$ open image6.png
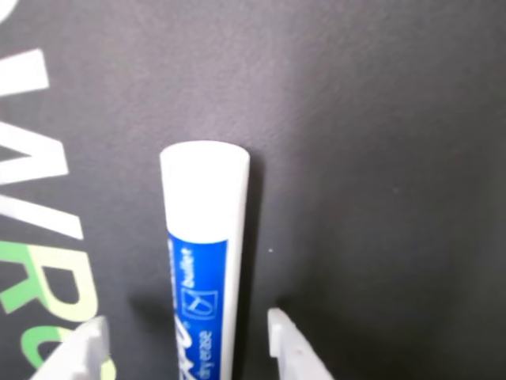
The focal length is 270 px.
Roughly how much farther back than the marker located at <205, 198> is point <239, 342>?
42 mm
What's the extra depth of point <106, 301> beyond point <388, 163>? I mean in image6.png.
24 mm
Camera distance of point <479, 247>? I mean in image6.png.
74 mm
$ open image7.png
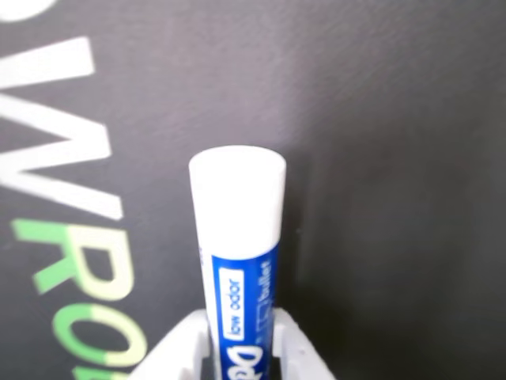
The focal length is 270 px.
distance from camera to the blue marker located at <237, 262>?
62 mm
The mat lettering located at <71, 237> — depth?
88 mm
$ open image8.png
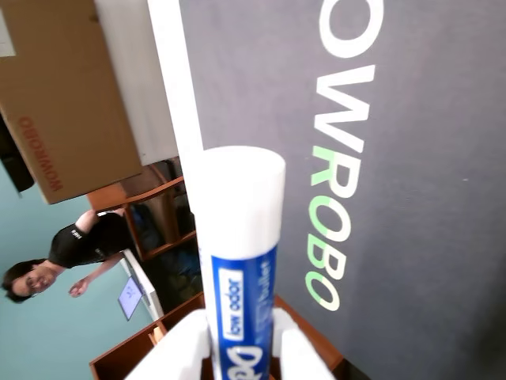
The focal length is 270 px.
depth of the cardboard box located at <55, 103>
472 mm
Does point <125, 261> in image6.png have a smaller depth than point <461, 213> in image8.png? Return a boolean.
true
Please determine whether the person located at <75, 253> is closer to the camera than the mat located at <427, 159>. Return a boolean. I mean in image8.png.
false
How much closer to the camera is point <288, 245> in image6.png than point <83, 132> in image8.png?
443 mm
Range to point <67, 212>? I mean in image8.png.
1836 mm
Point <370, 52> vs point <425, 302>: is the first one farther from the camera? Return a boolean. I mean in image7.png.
false
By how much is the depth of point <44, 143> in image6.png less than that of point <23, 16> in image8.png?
330 mm
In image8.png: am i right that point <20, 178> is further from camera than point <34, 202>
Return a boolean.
false
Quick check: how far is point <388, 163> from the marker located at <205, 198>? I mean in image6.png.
44 mm
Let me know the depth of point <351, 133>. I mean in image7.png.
68 mm
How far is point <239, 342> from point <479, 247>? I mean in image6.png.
78 mm
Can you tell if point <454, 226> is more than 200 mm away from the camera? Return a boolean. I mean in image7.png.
false
